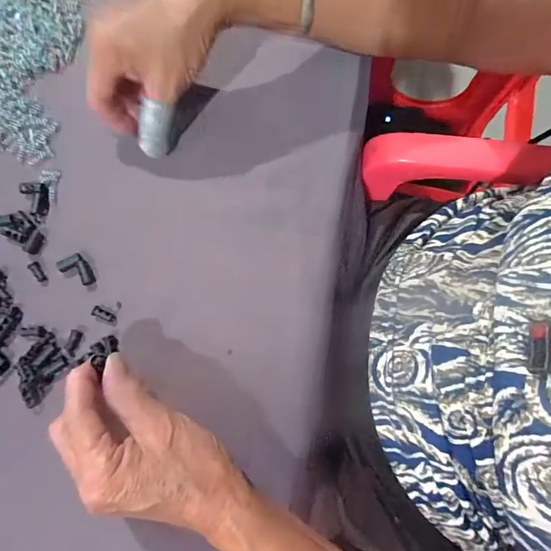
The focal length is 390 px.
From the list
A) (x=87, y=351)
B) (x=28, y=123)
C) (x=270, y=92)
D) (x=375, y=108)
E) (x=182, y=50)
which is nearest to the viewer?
(x=182, y=50)

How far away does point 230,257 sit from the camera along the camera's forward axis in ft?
1.039

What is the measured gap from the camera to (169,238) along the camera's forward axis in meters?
0.313

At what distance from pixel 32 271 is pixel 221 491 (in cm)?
22.0

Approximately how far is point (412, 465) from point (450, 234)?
184 millimetres

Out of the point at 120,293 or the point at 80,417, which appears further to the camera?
the point at 120,293

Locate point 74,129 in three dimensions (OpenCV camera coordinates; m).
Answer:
(-0.172, -0.125, 0.336)

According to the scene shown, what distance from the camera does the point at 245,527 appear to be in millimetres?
221

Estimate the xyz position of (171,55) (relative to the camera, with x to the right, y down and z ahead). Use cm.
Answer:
(-7.0, -14.9, 26.4)

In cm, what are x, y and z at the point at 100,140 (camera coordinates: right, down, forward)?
(-14.9, -11.5, 33.3)

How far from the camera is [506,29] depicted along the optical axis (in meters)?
0.263

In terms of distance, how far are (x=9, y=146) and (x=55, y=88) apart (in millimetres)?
65

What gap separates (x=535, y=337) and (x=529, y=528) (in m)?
0.097

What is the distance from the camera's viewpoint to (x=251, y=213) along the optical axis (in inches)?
12.53

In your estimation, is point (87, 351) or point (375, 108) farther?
point (375, 108)

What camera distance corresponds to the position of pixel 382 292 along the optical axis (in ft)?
1.057

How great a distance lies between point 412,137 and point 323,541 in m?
0.337

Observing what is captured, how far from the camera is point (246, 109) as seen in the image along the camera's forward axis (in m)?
0.395

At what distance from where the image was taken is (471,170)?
362 millimetres

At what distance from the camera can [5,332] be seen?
295 millimetres

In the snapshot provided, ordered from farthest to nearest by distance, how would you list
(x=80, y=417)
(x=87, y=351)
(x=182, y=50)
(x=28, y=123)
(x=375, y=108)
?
(x=375, y=108), (x=28, y=123), (x=87, y=351), (x=182, y=50), (x=80, y=417)

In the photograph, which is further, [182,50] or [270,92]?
[270,92]

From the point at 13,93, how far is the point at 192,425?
320mm
